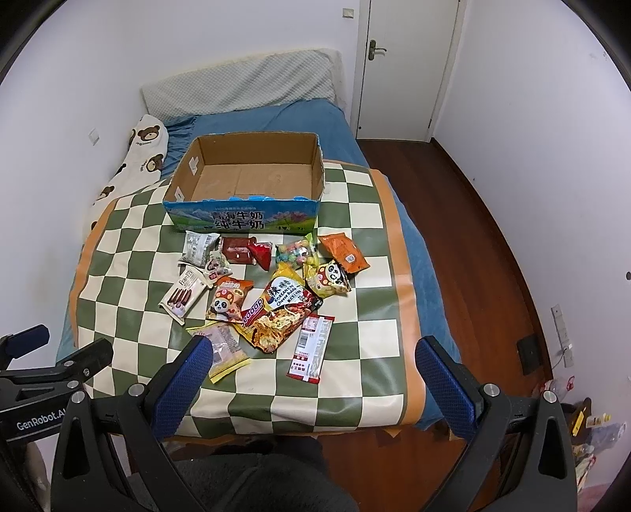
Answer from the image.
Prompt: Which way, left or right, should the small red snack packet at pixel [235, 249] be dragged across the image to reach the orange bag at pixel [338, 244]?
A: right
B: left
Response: A: right

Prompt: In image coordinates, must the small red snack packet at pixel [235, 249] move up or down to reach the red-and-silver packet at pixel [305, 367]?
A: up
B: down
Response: B: down

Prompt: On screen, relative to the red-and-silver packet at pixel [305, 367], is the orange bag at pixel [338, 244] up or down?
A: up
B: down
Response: A: up

